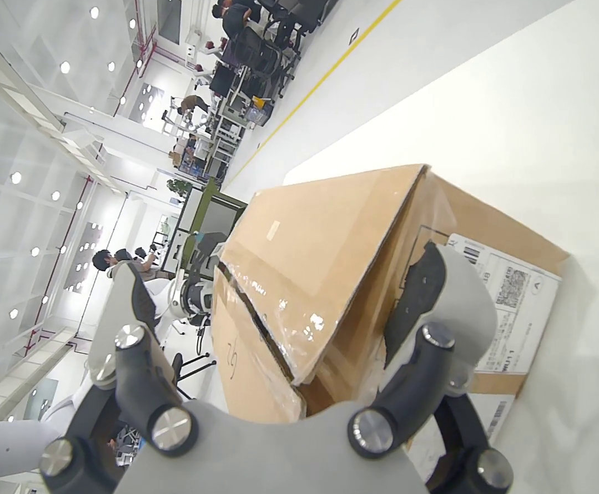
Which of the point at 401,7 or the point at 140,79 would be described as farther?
the point at 140,79

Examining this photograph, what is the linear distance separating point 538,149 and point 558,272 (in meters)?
0.12

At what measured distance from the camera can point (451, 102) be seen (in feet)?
1.11

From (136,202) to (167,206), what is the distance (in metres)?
0.69

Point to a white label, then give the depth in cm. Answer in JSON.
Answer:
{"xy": [514, 297], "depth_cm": 15.9}

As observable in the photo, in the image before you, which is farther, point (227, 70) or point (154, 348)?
point (227, 70)

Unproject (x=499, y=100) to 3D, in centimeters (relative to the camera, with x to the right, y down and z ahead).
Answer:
(21.2, -15.6, 27.5)

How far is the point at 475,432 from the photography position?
0.07m

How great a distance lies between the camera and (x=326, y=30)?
305.3cm

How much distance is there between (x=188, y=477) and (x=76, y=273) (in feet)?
23.16

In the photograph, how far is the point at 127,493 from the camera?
0.149ft

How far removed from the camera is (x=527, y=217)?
0.22 meters

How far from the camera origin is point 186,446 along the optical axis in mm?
53

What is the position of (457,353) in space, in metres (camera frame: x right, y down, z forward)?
(0.046, 0.031, 0.078)

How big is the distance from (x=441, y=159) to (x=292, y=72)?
13.785 feet

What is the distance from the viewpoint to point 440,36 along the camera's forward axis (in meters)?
1.33

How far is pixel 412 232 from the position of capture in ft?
0.37

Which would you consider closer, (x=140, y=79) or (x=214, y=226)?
(x=214, y=226)
